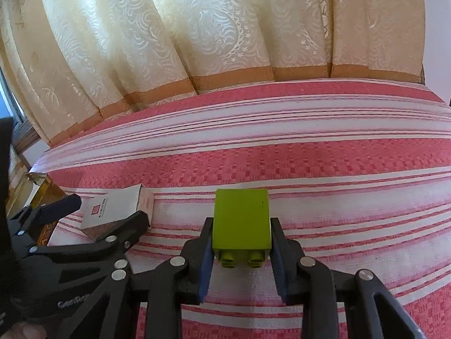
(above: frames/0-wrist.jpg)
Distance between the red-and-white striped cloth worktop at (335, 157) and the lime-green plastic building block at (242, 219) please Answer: 12.7 centimetres
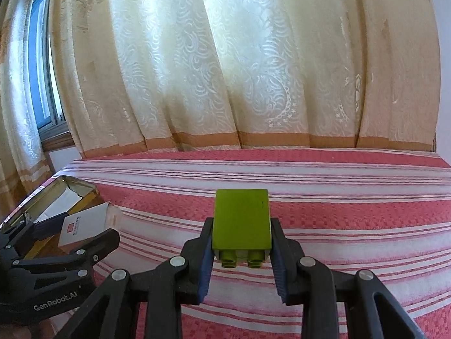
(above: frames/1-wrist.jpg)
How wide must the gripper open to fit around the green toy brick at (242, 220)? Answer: 3.1 centimetres
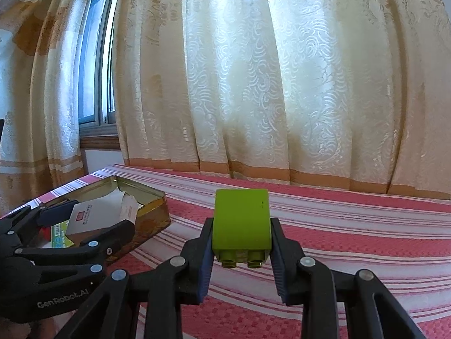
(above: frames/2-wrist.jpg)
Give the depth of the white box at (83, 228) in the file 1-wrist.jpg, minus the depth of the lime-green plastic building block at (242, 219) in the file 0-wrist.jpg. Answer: 3.4 centimetres
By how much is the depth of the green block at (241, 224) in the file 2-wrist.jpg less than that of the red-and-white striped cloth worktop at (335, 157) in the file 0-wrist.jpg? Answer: 7.7 centimetres
